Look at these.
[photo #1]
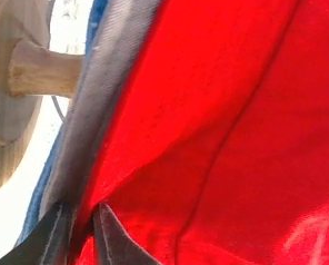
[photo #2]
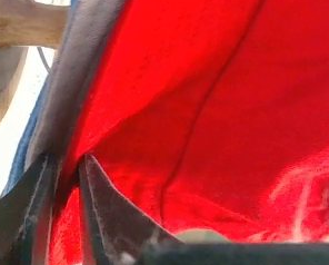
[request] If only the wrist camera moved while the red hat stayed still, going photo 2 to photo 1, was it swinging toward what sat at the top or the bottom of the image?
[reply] The top
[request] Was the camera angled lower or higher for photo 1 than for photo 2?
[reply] Higher
